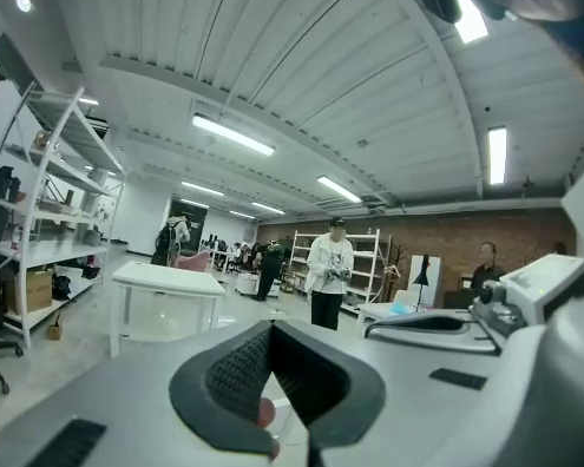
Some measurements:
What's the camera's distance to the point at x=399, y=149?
about 2.40 m
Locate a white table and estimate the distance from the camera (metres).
x=165, y=281, 1.08 m
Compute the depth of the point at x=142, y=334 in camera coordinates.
about 1.32 m
